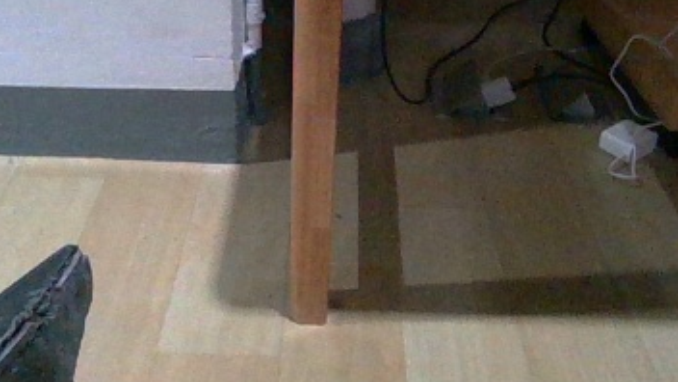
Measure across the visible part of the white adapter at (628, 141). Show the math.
Physical span ≈ 6.5 cm
Opposite edges: (606, 131), (650, 151)
Span in pixels = √((650 − 606)² + (151 − 131)²) = 48 px
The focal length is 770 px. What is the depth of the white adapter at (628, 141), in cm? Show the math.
Distance from the camera = focal length × physical span ÷ span in pixels = 770 × 6.5 ÷ 48 = 104.3 cm
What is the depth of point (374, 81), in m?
1.244
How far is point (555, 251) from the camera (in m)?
0.912
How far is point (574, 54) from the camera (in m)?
1.317
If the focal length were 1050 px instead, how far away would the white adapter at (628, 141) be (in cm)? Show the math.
Distance from the camera = focal length × physical span ÷ span in pixels = 1050 × 6.5 ÷ 48 = 142.2 cm
